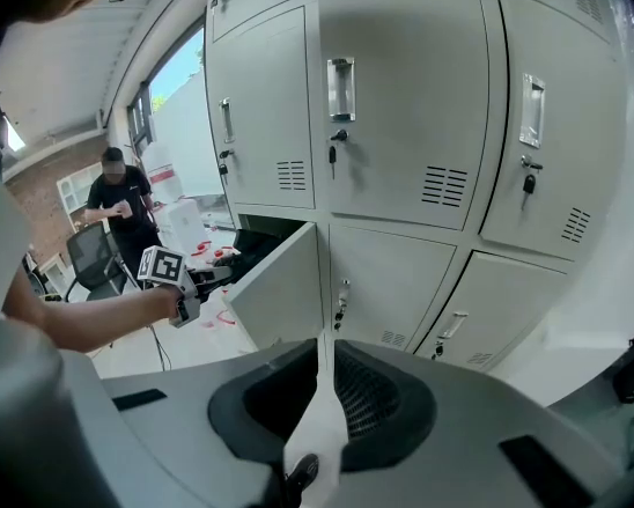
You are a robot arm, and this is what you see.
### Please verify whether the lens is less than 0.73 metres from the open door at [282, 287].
Yes.

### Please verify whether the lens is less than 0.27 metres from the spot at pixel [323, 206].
No.

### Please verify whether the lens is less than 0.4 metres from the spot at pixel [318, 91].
Yes.

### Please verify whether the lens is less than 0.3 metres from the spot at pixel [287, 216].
No.

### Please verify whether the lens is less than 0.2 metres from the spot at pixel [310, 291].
No.

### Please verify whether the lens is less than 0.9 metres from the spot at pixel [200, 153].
No.

